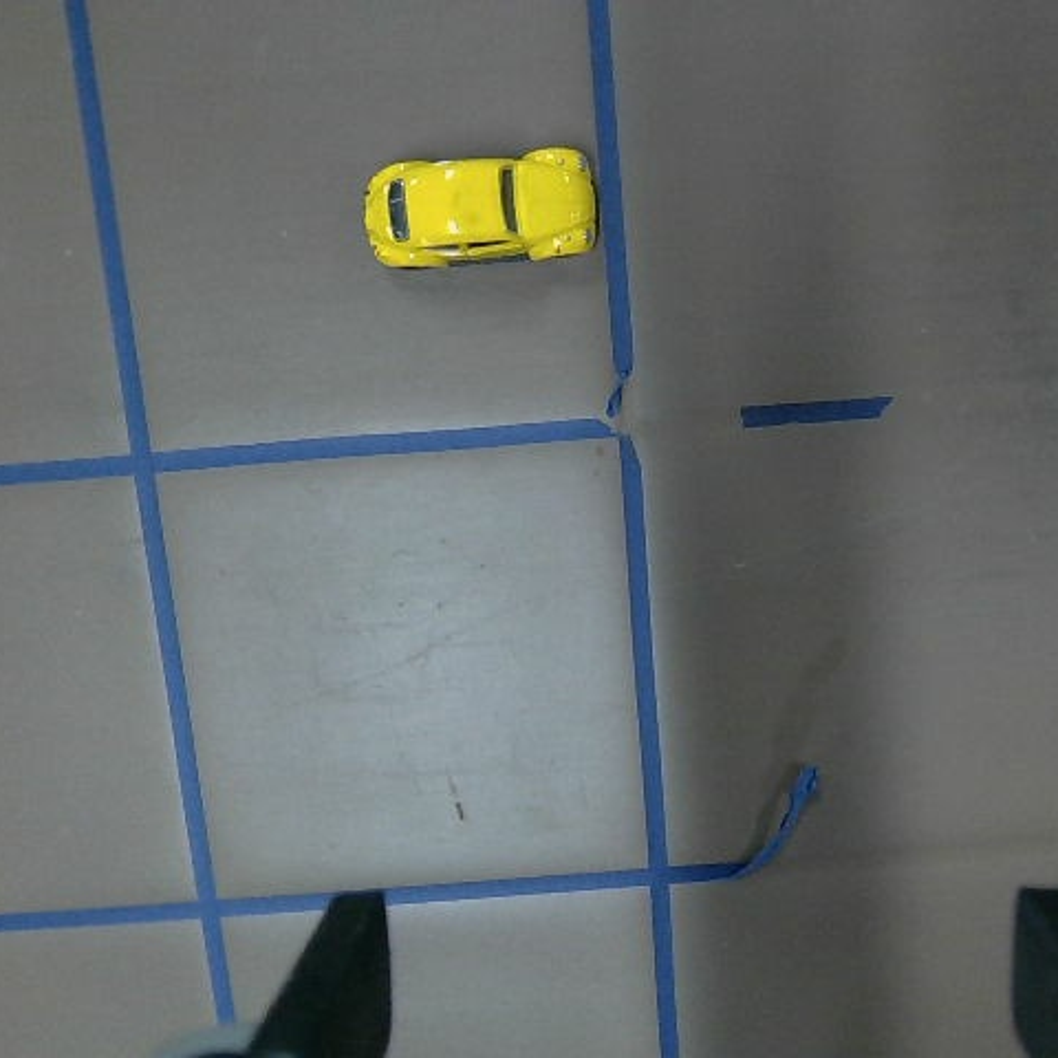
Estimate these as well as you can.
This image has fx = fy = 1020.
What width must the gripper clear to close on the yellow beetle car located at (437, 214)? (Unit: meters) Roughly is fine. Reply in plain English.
The real width of the yellow beetle car located at (437, 214) is roughly 0.04 meters.

